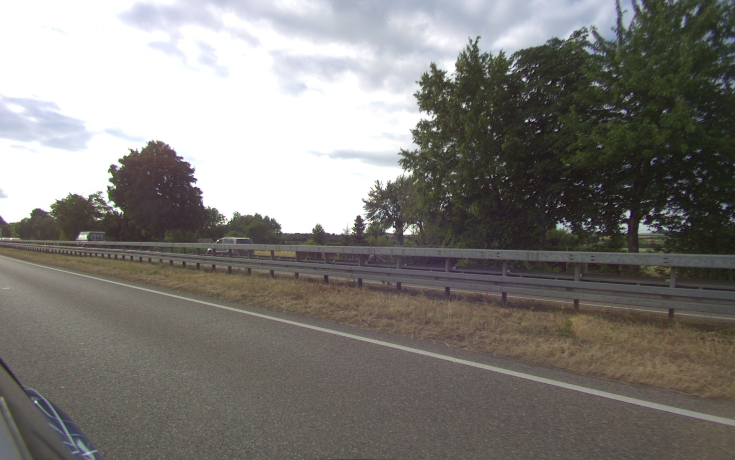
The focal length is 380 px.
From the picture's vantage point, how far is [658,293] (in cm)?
585

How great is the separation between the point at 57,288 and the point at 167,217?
37.8m

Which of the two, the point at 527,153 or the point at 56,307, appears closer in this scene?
the point at 56,307

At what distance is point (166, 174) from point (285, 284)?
4395 centimetres

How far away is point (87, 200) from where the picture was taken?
73.2 metres

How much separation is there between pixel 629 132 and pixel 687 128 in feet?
4.84

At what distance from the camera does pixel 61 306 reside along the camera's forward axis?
8.09 metres

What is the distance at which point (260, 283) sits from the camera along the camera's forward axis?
11.0m

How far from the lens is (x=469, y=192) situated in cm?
1953

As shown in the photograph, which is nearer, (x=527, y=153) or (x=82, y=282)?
(x=82, y=282)

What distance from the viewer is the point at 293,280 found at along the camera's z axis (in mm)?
12057

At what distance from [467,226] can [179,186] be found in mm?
40917

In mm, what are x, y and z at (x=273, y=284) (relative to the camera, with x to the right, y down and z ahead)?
(-2481, 1511, 10692)

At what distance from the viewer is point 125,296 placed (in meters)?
9.43

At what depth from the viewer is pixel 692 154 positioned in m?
12.7

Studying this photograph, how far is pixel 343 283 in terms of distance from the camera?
11.2 m

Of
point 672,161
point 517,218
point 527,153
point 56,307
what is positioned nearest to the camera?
point 56,307

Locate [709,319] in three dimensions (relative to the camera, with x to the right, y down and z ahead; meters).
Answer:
(5.84, 1.49, 6.41)

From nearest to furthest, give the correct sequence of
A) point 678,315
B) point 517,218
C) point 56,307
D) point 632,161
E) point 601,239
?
point 678,315
point 56,307
point 632,161
point 601,239
point 517,218

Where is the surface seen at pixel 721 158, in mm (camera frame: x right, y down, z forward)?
(12515, -2363, 13309)

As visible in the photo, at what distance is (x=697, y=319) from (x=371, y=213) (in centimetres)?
6766

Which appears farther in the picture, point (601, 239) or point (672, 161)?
point (601, 239)

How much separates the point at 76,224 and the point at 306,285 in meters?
81.4
